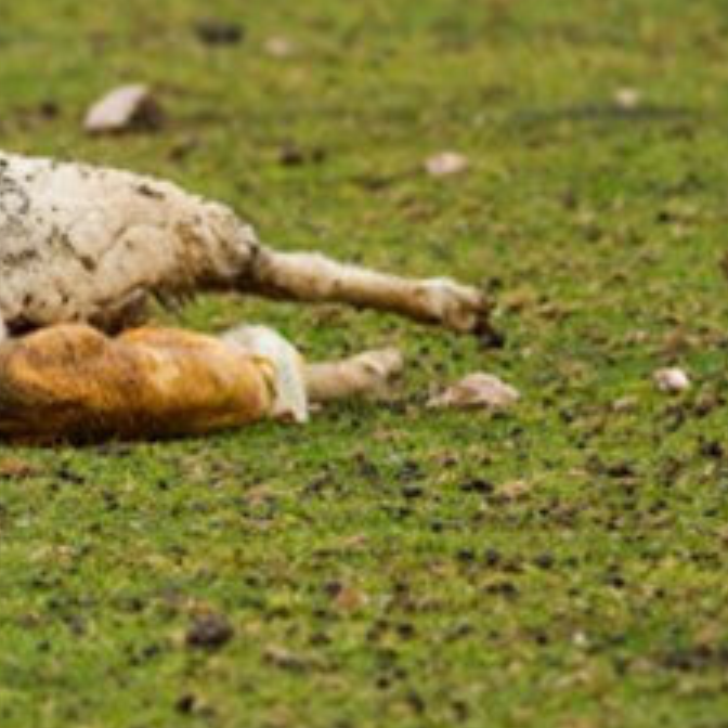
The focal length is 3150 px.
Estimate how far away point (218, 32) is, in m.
20.016
